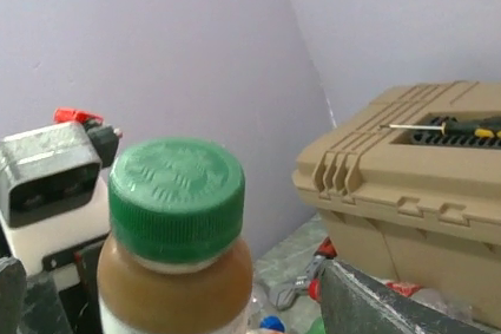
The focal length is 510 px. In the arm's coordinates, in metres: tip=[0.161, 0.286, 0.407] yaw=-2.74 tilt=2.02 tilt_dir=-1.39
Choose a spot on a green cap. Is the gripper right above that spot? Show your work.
Green cap: at (177, 177)
Where the gripper would land: (172, 271)
Error right in the picture ≈ 0.013 m
Error up in the picture ≈ 0.008 m
Picture right, in the arm's axes = (cos(yaw), sin(yaw)) = (cos(-2.74), sin(-2.74)) = (-0.920, -0.391)
Picture up, in the arm's axes = (-sin(yaw), cos(yaw)) = (0.391, -0.920)
Move = error right * picture right + error up * picture up = 0.013 * (-0.920, -0.391) + 0.008 * (0.391, -0.920) = (-0.009, -0.012) m
Target = tip + move = (0.161, 0.286) + (-0.009, -0.012) = (0.152, 0.274) m
Distance to move = sqrt((-0.009)^2 + (-0.012)^2) = 0.015 m
Lined up (within 0.02 m)? 0.015 < 0.02, so yes
